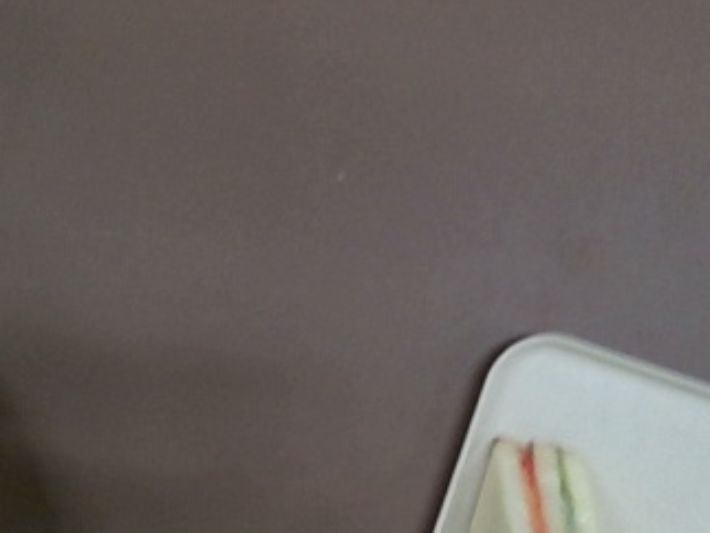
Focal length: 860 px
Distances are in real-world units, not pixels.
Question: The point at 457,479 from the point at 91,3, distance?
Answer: The distance is about 31.0 cm.

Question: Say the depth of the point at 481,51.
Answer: Somewhere near 45.6 cm.

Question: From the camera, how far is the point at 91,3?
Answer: Roughly 45.4 cm from the viewpoint.

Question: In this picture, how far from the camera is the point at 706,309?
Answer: Somewhere near 45.1 cm.

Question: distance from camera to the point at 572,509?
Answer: Somewhere near 43.7 cm.

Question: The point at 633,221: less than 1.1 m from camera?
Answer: Yes

